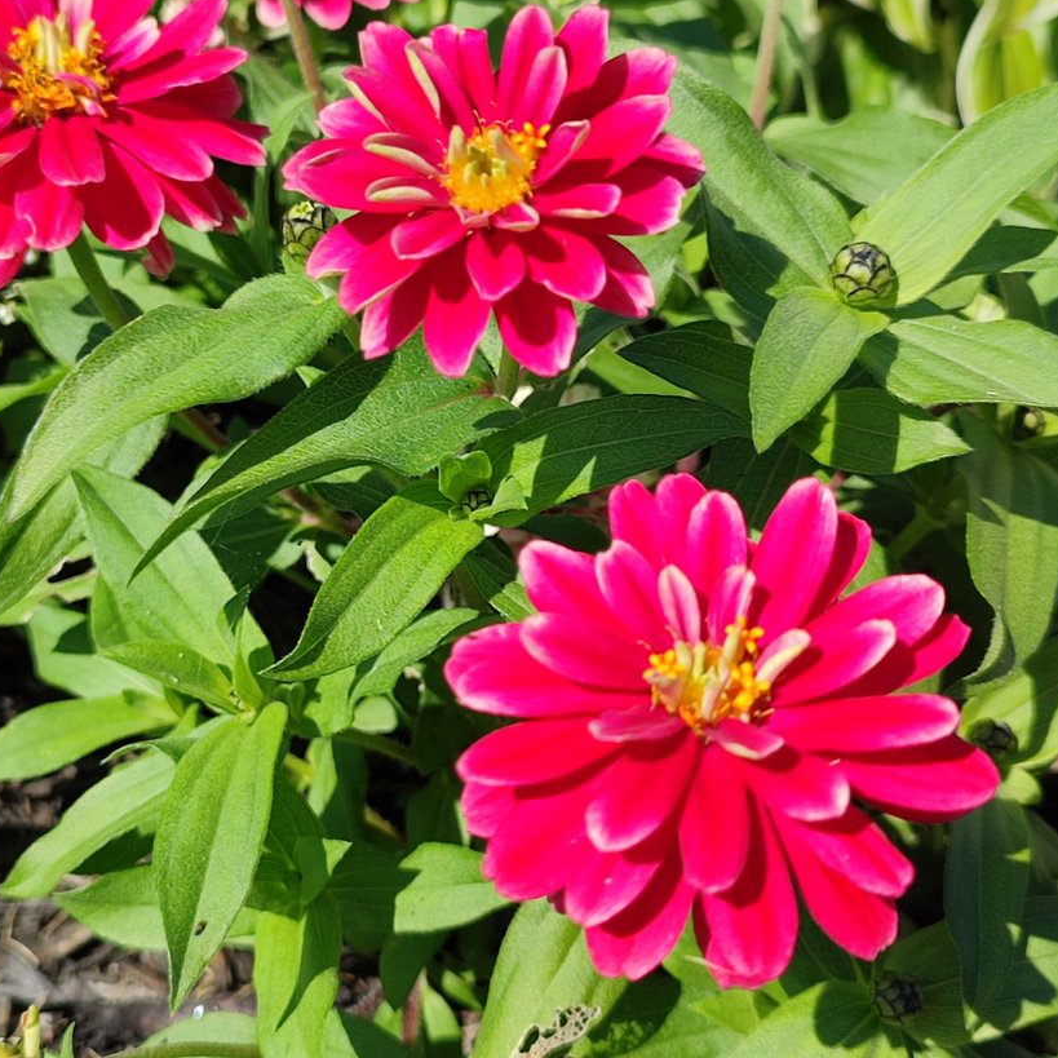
How far is the lance-shaped leaf located at (x=173, y=372) to the pink petal with pale tip located at (x=516, y=678) (cm)? Just the number.
Answer: 6.1
I want to know how far the green leaf located at (x=352, y=430) is from the camera. Report lengths in cm. Just the number.
Answer: 26.8
Please tell me whether the pink petal with pale tip located at (x=516, y=678) or the spot at (x=57, y=115) is farther from the camera.
Answer: spot at (x=57, y=115)
the camera and the flower center with pollen located at (x=712, y=680) less than 39 centimetres apart?
Answer: Yes.
What's the camera depth reading for the lance-shaped leaf located at (x=173, y=372) (cm)? Just the number.
Answer: 26.4
Is it the case that the spot at (x=487, y=195) lies farther from the camera than the spot at (x=115, y=57)?
Answer: No.
